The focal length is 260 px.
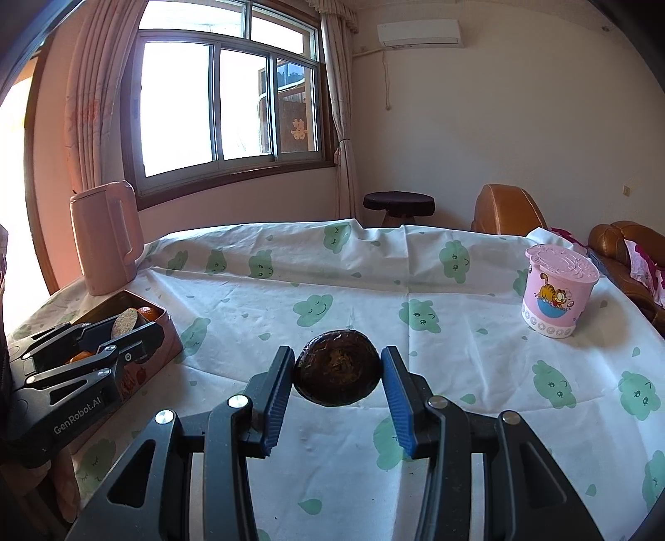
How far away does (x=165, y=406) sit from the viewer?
6.71 inches

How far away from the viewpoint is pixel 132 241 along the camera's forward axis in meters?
0.379

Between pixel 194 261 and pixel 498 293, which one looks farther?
pixel 194 261

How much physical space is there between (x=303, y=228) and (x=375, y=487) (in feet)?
1.180

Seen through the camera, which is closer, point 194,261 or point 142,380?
point 142,380

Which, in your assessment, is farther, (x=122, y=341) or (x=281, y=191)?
(x=281, y=191)

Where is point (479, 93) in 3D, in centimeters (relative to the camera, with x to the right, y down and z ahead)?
(126.9, -169.3, 148.7)

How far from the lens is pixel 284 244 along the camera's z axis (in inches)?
15.35

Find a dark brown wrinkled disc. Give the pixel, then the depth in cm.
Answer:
[338, 368], 11.2 cm

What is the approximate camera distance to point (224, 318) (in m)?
0.287

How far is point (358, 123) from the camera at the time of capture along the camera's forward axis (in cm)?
217.0

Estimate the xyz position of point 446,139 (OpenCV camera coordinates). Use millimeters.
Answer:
(998, -1324, 1868)

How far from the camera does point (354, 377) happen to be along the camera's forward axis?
0.112 m

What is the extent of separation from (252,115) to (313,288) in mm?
1737

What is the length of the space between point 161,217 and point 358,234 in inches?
46.52

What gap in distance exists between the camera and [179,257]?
0.425 m

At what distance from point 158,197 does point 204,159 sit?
0.418 meters

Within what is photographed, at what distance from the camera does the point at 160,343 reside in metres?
0.145
